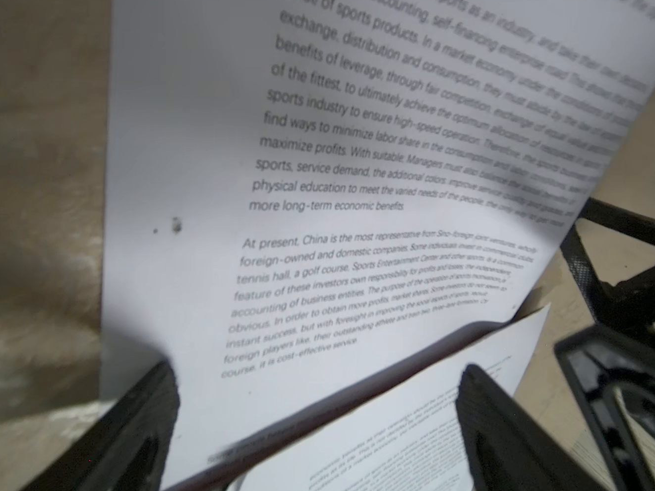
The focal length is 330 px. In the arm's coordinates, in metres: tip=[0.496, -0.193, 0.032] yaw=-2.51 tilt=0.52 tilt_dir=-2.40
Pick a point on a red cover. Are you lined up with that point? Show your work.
Red cover: at (339, 407)
Going straight down, the gripper lands at: (296, 344)
Error right in the image ~ 0.019 m
Error up in the image ~ -0.044 m
Image right, in the arm's axes = (cos(yaw), sin(yaw)) = (cos(-2.51), sin(-2.51)) = (-0.807, -0.590)
Image up, in the arm's axes = (-sin(yaw), cos(yaw)) = (0.590, -0.807)
Move = error right * image right + error up * image up = 0.019 * (-0.807, -0.590) + (-0.044) * (0.590, -0.807) = (-0.041, 0.024) m
Goal = tip + move = (0.496, -0.193) + (-0.041, 0.024) = (0.455, -0.169) m
Length of the move = sqrt((-0.041)**2 + 0.024**2) = 0.048 m
Lined up (within 0.02 m)? 0.048 >= 0.02, so no
